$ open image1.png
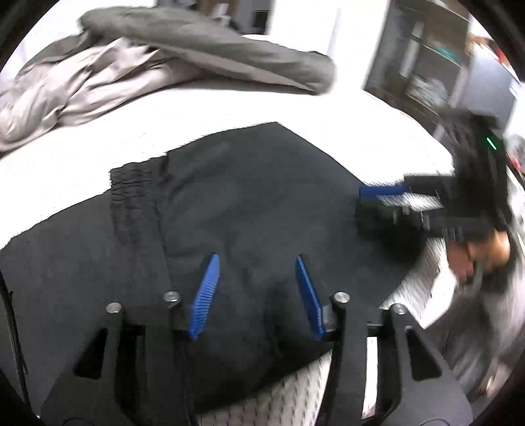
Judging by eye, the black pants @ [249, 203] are 19.8 cm from the camera.
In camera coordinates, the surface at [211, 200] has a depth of 19.3 cm.
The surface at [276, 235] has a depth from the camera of 17.6 cm.
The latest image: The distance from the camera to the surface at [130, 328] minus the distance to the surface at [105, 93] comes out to -29.6 cm.
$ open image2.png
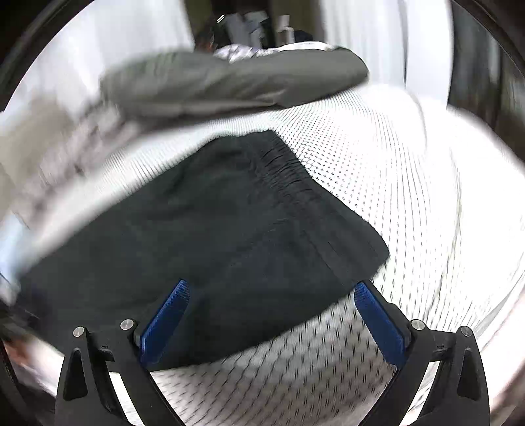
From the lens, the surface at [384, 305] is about 7.7 cm away.
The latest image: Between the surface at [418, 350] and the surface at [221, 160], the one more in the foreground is the surface at [418, 350].
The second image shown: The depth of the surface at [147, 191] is 23.9 cm.
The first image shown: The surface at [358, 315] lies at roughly 6.1 cm from the camera.
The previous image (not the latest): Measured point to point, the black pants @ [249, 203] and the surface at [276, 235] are 4.4 cm apart.
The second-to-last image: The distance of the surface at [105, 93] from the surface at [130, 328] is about 59.8 cm.
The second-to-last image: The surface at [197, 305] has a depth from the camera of 7.6 cm.
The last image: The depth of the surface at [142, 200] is 23.1 cm.
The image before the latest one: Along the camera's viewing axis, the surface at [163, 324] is 6.0 cm out.
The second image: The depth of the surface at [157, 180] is 24.5 cm.
